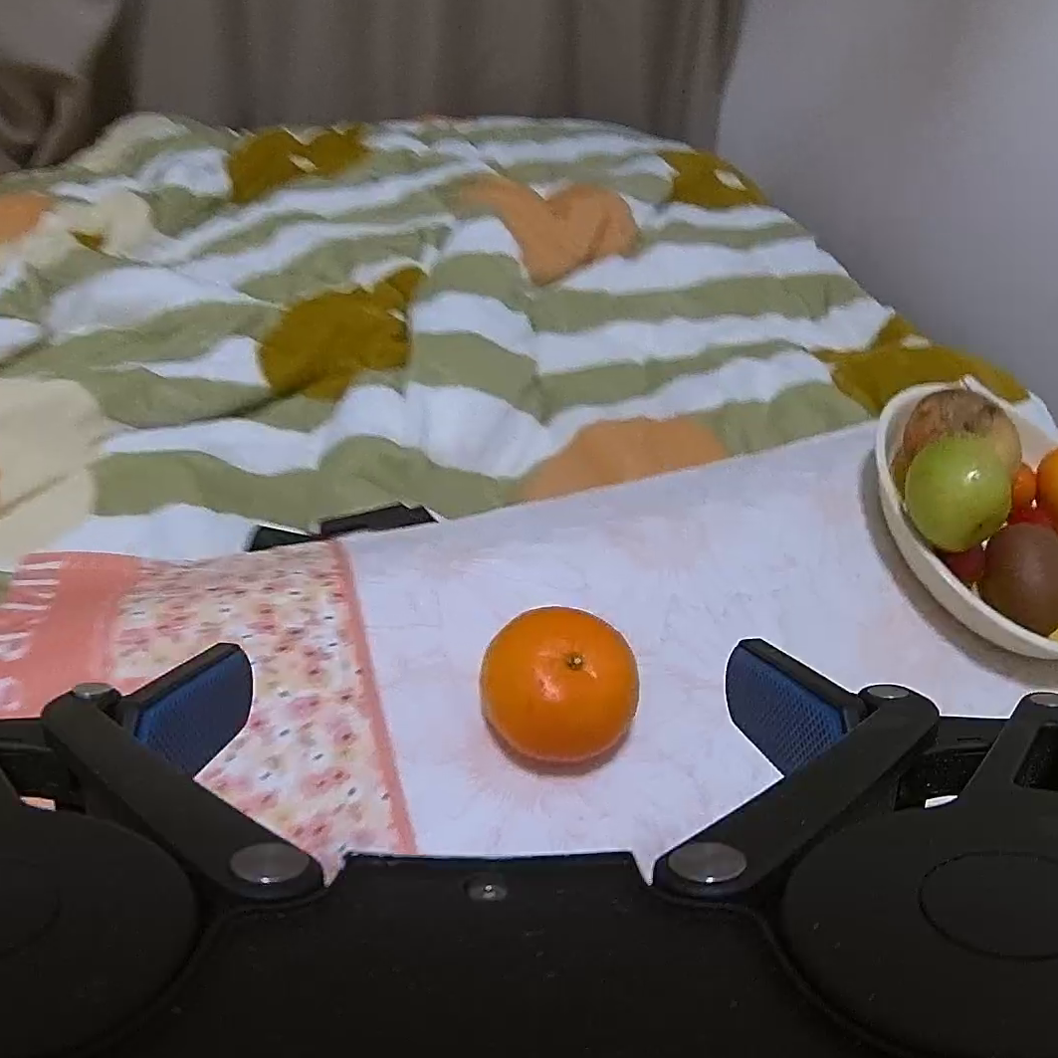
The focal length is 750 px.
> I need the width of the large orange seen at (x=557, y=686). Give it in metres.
0.057 metres, roughly.
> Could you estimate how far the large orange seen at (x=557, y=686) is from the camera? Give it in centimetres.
It's 24.6 centimetres away.
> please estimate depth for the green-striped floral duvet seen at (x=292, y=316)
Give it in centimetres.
That's 72.1 centimetres.
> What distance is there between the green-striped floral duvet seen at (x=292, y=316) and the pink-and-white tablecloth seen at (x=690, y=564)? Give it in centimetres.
roughly 52.4 centimetres
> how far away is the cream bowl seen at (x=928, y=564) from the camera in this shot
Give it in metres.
Its depth is about 0.309 metres.
